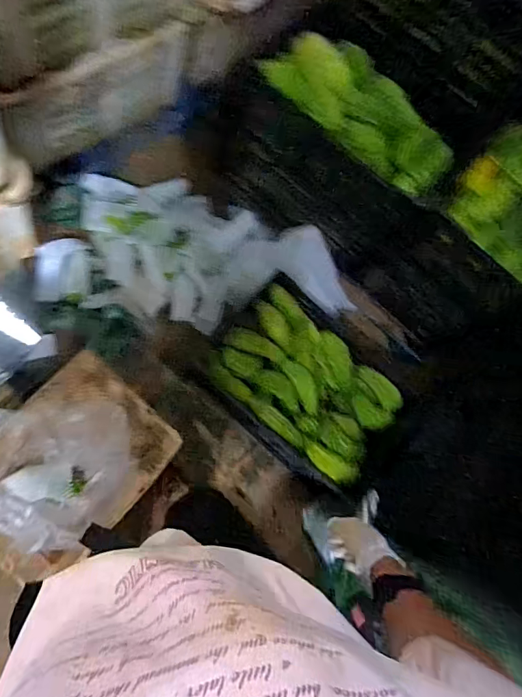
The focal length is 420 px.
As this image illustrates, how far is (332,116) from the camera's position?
115.5 cm

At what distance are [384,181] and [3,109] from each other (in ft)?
3.284

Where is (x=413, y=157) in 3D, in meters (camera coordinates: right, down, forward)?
(0.394, -0.512, 1.149)

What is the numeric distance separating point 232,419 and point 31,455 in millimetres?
597

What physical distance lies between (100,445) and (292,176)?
0.964 m

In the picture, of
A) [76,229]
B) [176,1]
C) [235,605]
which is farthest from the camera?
[76,229]

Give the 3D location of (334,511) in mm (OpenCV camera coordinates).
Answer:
(195, 449, 1279)

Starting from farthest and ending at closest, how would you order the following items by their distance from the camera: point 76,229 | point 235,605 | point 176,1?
1. point 76,229
2. point 176,1
3. point 235,605

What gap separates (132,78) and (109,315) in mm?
719

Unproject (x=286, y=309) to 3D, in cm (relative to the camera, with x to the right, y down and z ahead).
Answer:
(7.0, -12.8, 131.0)

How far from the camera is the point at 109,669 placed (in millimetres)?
257

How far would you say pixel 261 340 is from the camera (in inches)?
52.24

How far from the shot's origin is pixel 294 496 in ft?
4.385

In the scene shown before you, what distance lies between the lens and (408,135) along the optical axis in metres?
1.135

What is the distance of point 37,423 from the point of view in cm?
104.4

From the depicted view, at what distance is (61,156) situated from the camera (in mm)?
1154

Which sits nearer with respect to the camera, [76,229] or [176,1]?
[176,1]

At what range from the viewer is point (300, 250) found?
136.0 cm

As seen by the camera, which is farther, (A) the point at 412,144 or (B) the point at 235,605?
(A) the point at 412,144

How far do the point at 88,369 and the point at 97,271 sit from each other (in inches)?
15.09

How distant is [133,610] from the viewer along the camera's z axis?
0.318 m

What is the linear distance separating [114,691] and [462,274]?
1217 millimetres

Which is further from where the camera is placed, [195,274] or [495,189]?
[195,274]
